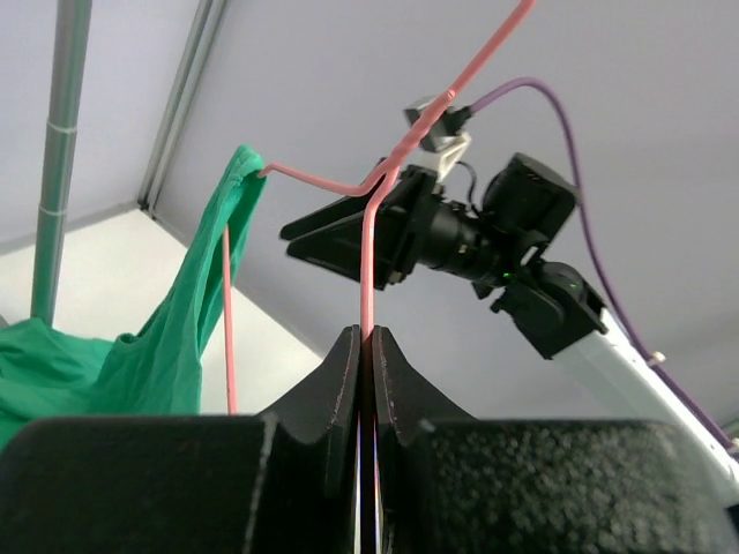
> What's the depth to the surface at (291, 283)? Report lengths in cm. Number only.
88.0
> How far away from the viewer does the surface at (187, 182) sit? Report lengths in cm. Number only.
87.2
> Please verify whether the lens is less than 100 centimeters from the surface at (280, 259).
Yes.
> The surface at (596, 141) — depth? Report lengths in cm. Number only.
59.9
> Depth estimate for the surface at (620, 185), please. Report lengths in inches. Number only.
24.0
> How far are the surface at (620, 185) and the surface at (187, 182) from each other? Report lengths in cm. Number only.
74.4
